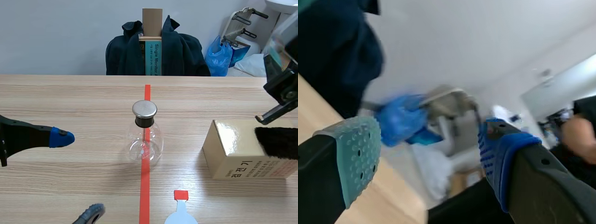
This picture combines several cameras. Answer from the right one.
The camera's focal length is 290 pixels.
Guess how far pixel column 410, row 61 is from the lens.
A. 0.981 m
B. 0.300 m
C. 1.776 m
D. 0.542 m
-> C
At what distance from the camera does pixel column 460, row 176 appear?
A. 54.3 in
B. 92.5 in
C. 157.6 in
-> B
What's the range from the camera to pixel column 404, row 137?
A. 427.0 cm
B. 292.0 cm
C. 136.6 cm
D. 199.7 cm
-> D
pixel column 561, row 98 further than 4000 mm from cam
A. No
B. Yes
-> A
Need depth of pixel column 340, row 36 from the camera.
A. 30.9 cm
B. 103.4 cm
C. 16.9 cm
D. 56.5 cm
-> D
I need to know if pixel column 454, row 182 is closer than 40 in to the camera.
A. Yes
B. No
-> B
